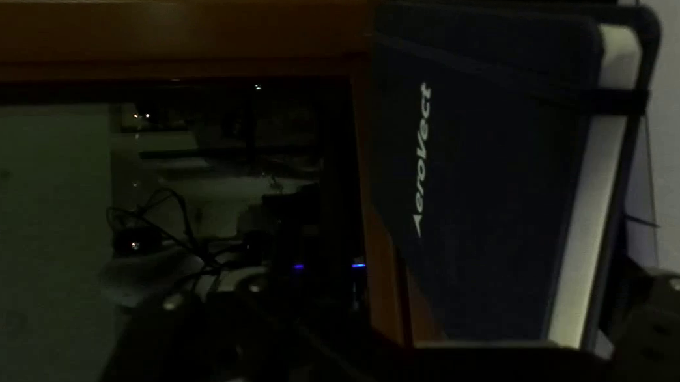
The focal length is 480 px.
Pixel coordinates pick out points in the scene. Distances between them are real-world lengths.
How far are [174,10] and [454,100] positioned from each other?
0.214 m

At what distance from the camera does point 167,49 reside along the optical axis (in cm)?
35.7

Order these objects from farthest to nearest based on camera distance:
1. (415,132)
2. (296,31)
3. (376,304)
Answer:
(376,304) → (296,31) → (415,132)

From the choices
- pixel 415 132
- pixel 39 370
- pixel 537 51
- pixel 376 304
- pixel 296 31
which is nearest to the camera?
pixel 537 51

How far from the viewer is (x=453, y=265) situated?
0.196 m

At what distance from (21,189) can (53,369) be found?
1.401 meters

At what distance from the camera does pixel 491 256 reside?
16.3 cm

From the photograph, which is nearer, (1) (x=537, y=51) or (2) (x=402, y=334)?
(1) (x=537, y=51)

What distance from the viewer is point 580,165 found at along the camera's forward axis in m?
0.115

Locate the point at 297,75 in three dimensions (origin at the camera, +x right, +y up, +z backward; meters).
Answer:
(-0.035, 0.096, -0.393)

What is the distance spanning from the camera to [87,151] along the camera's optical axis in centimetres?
390.7

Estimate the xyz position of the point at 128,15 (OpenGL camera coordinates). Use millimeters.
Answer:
(-138, 114, -312)

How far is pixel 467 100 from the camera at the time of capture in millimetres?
168

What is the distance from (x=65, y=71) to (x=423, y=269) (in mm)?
327

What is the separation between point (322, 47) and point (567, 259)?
0.286 m

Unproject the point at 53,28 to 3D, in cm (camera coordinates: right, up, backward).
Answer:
(-19.4, 11.0, -32.4)

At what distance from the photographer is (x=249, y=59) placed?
15.17 inches

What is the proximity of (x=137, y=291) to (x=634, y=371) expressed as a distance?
153.8 centimetres

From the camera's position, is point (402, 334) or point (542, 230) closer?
point (542, 230)

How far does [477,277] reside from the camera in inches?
6.89

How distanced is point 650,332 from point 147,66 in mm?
384

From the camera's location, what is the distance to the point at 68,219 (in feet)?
12.391

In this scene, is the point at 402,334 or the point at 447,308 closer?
the point at 447,308
